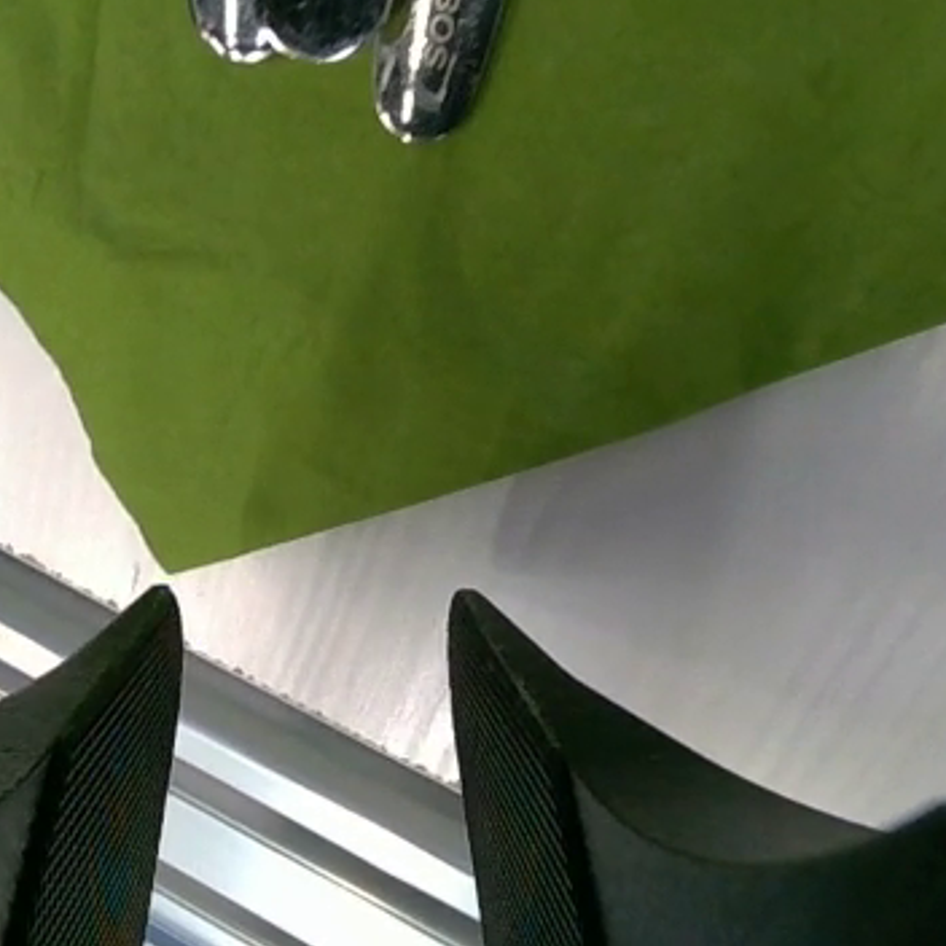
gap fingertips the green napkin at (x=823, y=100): 9.0 centimetres.
